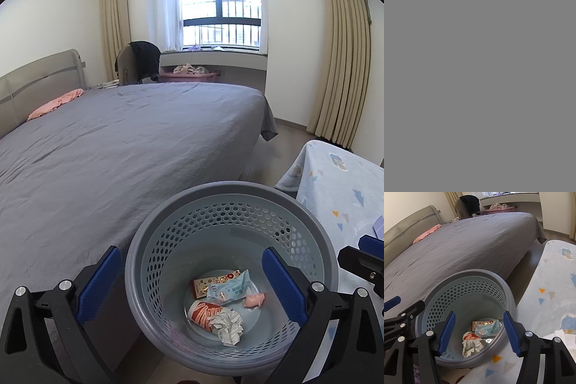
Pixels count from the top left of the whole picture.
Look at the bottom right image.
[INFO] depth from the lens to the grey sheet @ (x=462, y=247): 44 centimeters
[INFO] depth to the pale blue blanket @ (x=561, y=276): 21 centimeters
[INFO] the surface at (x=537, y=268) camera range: 26 centimeters
